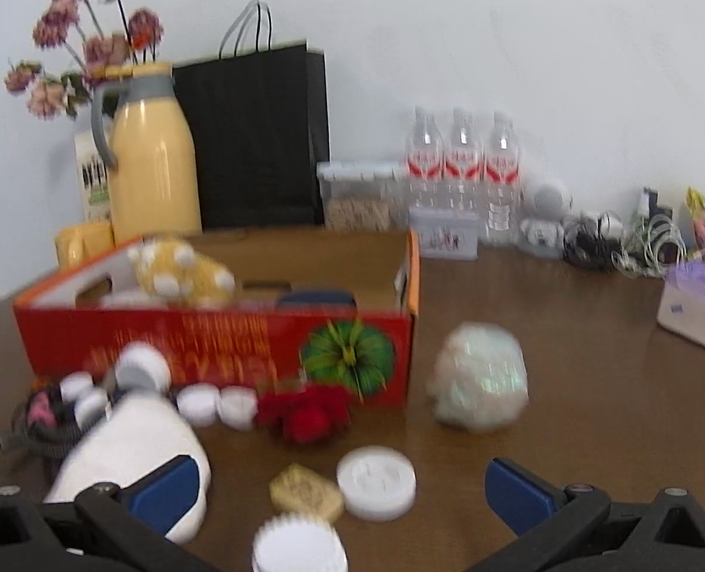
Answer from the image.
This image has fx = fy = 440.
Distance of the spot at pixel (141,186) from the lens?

56.4 centimeters

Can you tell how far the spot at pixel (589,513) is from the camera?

6.9 centimeters

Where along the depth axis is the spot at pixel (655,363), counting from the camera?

33.6 centimeters

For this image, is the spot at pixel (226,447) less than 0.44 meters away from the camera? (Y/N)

Y

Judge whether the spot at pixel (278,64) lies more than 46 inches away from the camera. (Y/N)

N

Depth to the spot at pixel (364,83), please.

70.6 centimeters

